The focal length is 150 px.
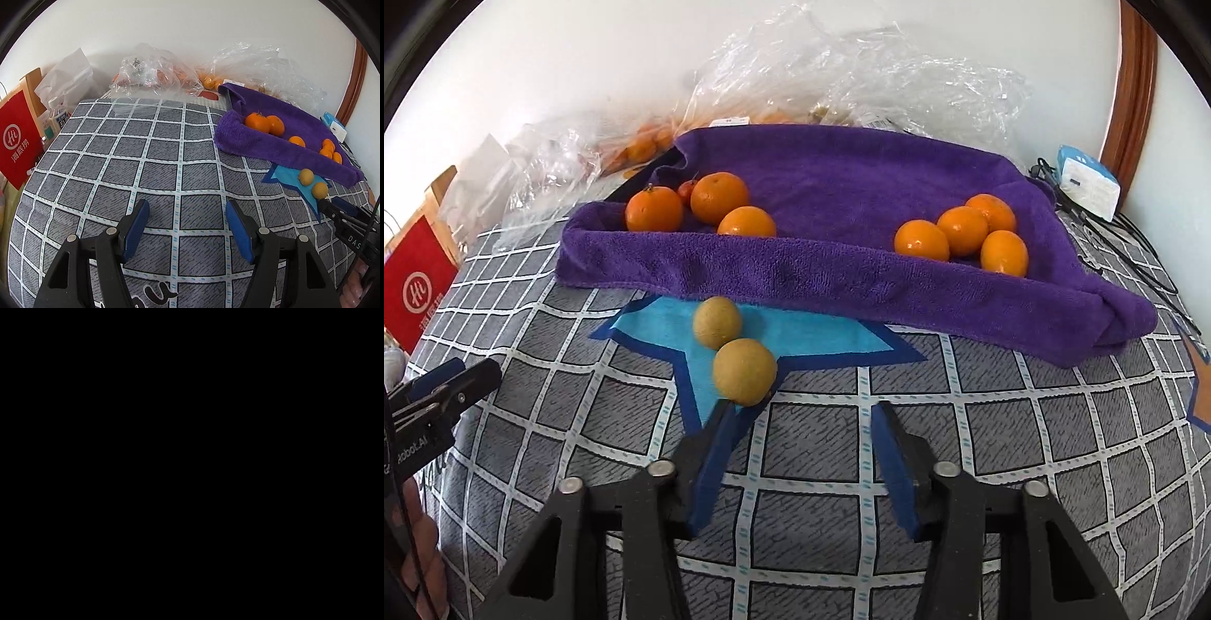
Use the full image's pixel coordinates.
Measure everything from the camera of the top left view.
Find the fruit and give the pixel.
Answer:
(319, 189)

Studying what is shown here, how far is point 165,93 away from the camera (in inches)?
9.82

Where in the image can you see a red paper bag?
(17, 140)

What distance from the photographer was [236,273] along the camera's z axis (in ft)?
0.288

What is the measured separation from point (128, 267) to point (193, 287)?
51mm

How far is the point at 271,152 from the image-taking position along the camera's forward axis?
175 mm

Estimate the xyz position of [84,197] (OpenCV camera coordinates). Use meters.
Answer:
(-0.102, 0.032, 0.115)

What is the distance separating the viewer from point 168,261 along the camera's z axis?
9.3 cm

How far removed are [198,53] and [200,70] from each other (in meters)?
0.083

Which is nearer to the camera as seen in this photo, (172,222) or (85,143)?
(172,222)

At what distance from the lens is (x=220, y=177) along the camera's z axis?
0.152 metres

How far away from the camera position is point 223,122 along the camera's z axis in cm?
17.4

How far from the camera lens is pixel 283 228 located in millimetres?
118

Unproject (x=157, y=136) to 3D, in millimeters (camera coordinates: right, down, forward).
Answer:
(-40, -37, 189)

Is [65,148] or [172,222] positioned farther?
[65,148]

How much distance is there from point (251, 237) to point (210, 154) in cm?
11.7

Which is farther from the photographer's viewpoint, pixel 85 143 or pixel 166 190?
pixel 85 143

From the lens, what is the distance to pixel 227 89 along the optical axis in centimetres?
27.4

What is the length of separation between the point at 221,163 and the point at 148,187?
0.272ft
